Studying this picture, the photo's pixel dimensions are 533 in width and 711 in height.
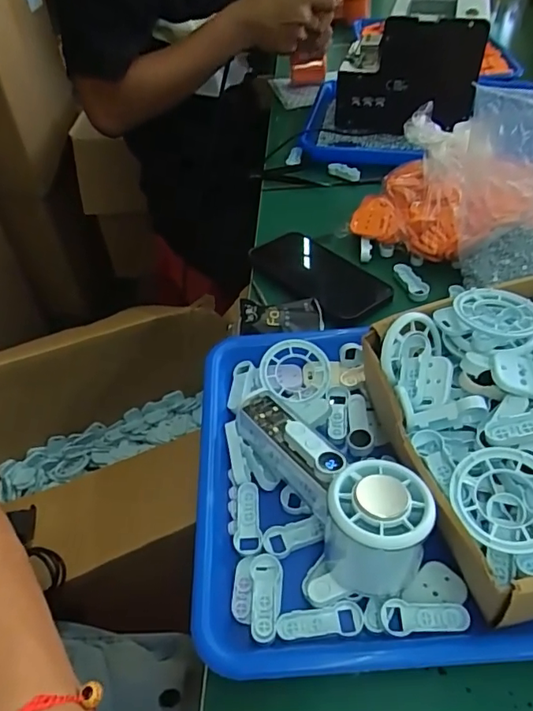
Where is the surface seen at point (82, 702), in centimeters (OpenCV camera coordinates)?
(-7.8, 14.7, 21.8)

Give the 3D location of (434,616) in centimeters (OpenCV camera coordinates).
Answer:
(9.6, 15.0, 29.7)

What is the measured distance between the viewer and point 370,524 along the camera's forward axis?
273 millimetres

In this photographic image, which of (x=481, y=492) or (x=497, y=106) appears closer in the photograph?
(x=481, y=492)

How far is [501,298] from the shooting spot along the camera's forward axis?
0.35 meters

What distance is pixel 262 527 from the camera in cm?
34.2

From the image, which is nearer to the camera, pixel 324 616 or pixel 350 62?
pixel 324 616

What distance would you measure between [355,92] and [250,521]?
1.891ft

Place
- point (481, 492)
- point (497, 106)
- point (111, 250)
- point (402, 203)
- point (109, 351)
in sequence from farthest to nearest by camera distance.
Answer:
point (111, 250), point (109, 351), point (402, 203), point (497, 106), point (481, 492)

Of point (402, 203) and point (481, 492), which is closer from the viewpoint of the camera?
point (481, 492)

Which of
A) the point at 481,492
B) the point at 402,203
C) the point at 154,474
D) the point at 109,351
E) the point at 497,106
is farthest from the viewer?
the point at 109,351

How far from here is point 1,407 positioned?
0.79 metres

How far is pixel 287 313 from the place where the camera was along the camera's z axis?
45.6 centimetres

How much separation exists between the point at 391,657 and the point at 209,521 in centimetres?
13.3

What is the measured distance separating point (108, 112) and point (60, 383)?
0.42 m

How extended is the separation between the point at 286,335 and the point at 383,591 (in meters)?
0.21

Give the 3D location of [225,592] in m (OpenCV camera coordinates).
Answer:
(-0.025, 0.148, 0.321)

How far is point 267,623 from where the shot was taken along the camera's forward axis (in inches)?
11.91

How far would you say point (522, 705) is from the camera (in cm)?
27.6

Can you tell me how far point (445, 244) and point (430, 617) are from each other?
1.067 ft

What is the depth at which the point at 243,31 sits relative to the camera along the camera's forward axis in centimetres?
68.4

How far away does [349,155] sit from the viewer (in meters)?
0.64

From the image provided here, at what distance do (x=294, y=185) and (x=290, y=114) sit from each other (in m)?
0.24
